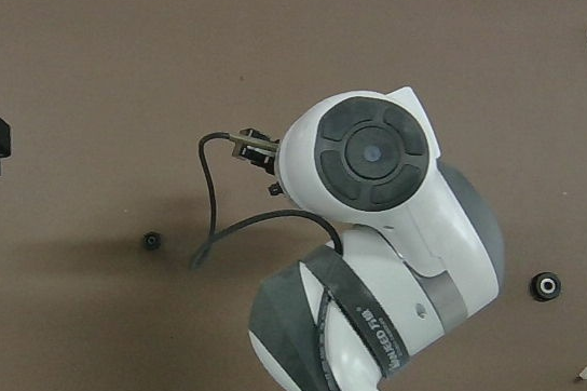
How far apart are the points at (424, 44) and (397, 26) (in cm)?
4.0
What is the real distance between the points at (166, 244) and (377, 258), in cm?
42.7
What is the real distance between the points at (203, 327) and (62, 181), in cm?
24.2
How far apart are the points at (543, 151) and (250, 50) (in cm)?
37.5
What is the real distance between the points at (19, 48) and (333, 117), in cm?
56.7
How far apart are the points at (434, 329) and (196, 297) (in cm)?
41.1
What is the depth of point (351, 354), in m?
0.47
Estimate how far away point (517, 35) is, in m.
0.92
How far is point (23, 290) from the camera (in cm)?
86.5
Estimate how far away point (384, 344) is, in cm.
48.2
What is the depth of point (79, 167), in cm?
88.6
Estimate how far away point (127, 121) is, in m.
0.89
